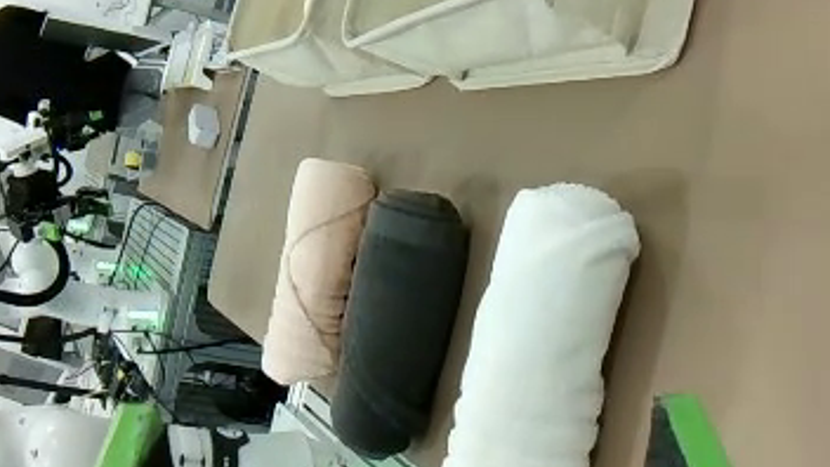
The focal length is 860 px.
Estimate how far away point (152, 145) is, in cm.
279.3
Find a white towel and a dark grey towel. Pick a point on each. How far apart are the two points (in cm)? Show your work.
White towel: pixel (569, 246), depth: about 47.2 cm
Dark grey towel: pixel (411, 258), depth: about 63.2 cm
Difference in the image plane: about 9.2 cm
Depth difference = 63.2 - 47.2 = 16.0 cm
Distance = sqrt(difference in the image plane^2 + depth difference^2) = sqrt(9.2^2 + 16.0^2) = 18.5 cm
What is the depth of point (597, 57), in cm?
54.2
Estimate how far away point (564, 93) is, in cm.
61.0
